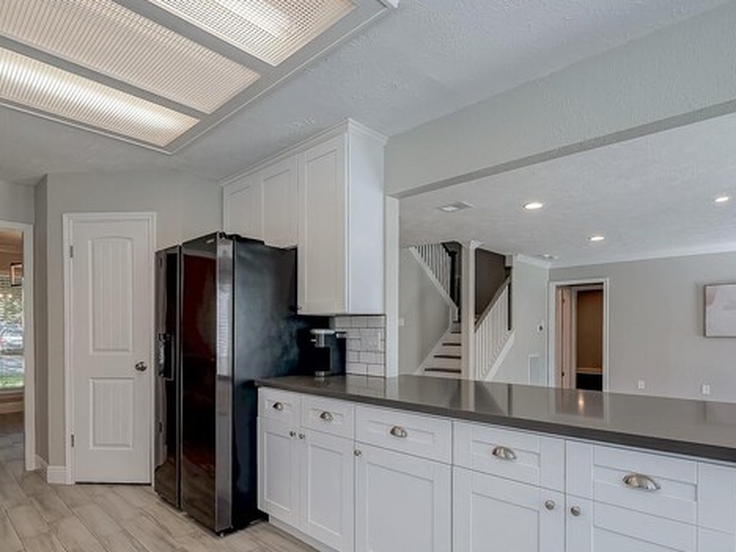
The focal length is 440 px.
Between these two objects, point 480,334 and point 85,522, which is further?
point 480,334

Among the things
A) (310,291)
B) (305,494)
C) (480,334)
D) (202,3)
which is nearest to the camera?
(202,3)

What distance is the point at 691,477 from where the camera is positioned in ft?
4.02

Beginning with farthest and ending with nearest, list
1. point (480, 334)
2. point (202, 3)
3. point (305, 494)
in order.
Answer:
point (480, 334) > point (305, 494) > point (202, 3)

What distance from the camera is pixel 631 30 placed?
5.74 ft

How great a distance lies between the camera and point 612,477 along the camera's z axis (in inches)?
53.9

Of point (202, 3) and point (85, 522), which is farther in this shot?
point (85, 522)

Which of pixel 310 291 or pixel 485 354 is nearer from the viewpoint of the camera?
pixel 310 291

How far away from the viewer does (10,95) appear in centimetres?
240

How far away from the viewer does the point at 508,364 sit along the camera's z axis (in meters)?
6.35

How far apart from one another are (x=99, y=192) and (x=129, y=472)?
2.22m

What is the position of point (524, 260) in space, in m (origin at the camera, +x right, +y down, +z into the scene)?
(2.46, -0.23, 6.86)

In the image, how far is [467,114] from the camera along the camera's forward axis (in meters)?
2.38

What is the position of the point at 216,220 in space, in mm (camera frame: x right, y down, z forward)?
(-1268, -451, 3742)

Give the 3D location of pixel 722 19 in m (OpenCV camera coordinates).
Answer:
(1.27, -0.91, 1.59)

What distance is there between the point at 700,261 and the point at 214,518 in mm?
6629

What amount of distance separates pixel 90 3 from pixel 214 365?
181 cm

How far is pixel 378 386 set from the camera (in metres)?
2.45

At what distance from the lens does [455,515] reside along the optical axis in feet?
5.65

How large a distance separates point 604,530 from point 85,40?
9.01ft

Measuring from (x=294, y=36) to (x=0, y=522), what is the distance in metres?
3.33

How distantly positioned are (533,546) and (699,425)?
2.29 ft

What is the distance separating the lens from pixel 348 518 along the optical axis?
83.6 inches
